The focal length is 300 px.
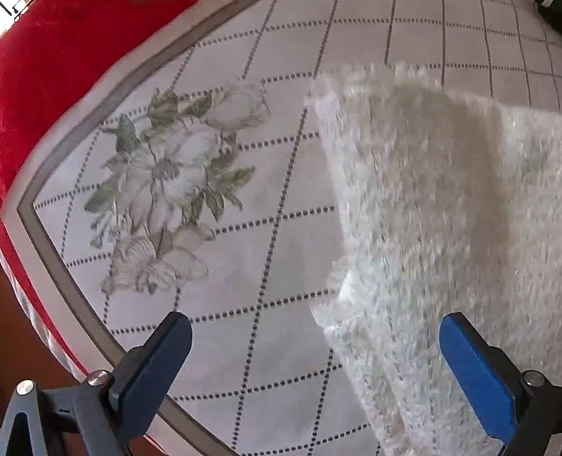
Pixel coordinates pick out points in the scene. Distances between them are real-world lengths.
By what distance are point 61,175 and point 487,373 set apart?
0.997 ft

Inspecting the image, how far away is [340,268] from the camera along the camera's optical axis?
19.2 centimetres

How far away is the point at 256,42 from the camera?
210 millimetres

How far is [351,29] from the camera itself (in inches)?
8.17

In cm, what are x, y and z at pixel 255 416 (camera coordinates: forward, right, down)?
(18.7, -2.2, 13.5)

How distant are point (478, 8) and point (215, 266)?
14.82 inches

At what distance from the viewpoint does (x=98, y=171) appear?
20.8 cm

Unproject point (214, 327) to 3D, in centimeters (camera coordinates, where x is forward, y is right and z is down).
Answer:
(19.5, -4.6, 6.8)

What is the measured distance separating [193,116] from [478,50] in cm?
26.7

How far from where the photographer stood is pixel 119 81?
213mm

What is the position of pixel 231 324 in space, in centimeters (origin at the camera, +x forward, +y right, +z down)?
(19.5, -3.5, 6.5)

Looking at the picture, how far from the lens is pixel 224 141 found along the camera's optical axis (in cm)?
20.5

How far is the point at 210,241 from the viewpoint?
0.658 feet

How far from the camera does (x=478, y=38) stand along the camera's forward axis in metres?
0.208

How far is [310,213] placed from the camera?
19.8 centimetres

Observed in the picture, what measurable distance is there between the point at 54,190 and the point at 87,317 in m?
0.112

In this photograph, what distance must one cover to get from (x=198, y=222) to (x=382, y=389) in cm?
16.8

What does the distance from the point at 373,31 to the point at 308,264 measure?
200 millimetres
